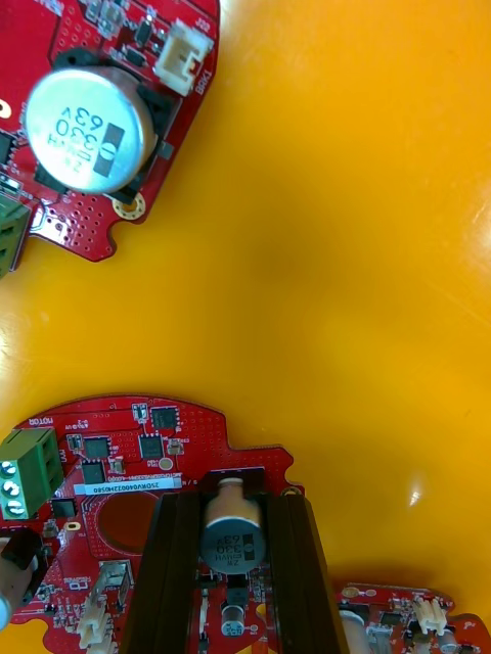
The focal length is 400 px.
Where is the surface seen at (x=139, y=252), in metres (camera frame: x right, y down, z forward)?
(-0.020, -0.014, 0.085)

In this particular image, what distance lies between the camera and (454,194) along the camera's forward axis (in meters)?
0.09

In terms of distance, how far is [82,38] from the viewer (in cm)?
6.1

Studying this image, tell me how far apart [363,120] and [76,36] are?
0.05 metres

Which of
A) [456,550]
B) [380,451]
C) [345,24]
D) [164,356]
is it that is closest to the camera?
[345,24]

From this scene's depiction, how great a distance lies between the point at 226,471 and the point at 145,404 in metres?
0.03

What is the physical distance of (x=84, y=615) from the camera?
116 millimetres

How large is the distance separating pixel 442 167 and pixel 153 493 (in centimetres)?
10.8

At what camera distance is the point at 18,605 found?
9.9cm

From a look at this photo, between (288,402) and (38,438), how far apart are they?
0.06 meters

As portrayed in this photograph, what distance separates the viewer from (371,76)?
7.5cm

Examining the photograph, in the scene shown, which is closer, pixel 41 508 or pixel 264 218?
pixel 264 218

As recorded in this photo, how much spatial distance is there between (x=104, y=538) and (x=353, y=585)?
3.44 inches

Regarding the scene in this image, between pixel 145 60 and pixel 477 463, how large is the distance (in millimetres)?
140

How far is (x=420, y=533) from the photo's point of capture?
13.9 centimetres

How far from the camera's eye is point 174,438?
105 millimetres

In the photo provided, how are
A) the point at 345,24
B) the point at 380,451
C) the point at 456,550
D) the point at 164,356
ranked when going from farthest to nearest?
1. the point at 456,550
2. the point at 380,451
3. the point at 164,356
4. the point at 345,24

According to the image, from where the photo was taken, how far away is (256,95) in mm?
74

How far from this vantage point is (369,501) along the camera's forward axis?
12.8cm

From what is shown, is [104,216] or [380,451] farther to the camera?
[380,451]

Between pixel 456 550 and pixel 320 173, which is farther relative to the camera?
pixel 456 550

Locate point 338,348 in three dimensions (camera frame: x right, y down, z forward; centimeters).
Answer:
(2.6, 0.8, 10.1)

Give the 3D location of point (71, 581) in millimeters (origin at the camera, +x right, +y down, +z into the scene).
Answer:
(-49, 79, 118)
